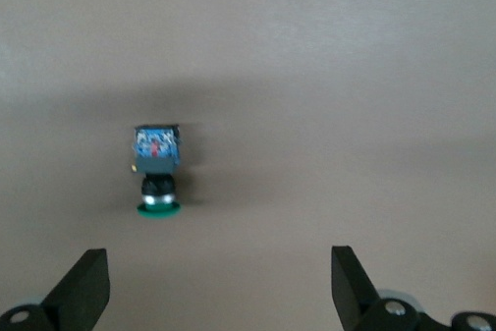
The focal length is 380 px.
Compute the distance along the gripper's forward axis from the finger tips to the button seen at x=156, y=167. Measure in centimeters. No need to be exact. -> 15cm
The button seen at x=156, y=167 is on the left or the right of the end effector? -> Left
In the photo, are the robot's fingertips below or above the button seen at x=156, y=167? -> Below
